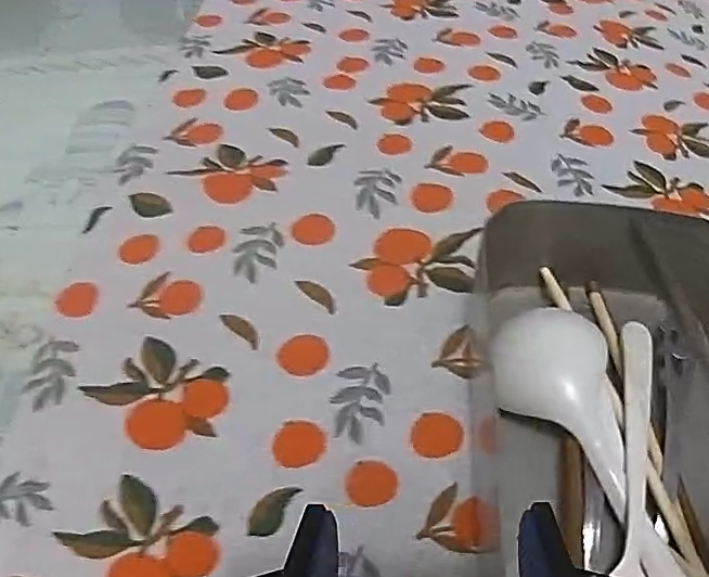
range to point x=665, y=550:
20.6 centimetres
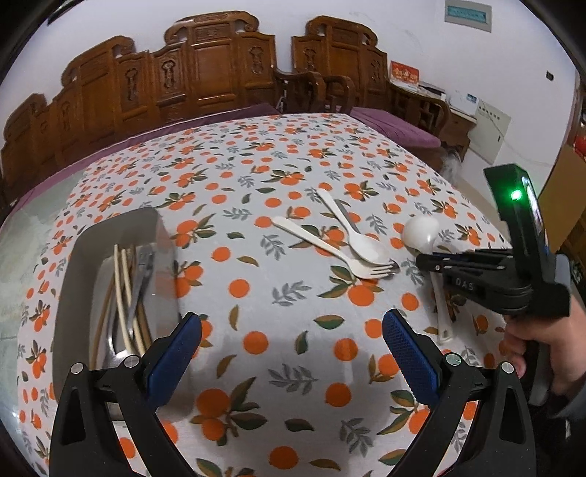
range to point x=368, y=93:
118.2 centimetres
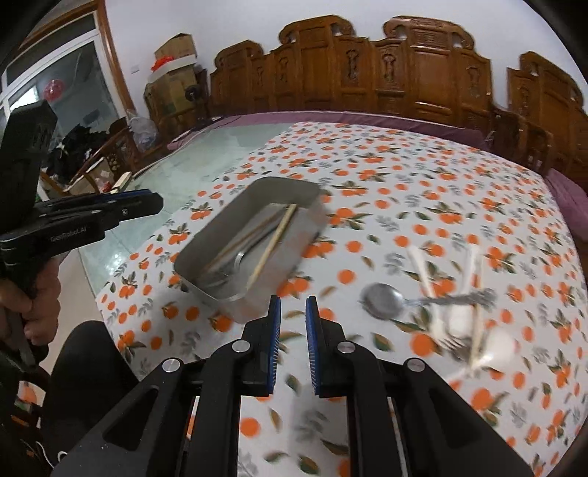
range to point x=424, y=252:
25.9 centimetres
